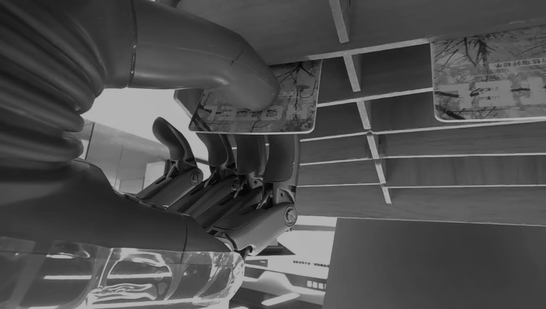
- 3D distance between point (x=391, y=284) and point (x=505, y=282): 8.5cm
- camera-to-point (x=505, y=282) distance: 21.7cm
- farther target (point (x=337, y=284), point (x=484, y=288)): point (x=337, y=284)
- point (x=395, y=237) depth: 27.0cm
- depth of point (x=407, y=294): 24.5cm
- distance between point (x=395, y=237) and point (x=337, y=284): 7.5cm
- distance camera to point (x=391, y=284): 25.5cm
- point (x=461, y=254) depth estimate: 23.8cm
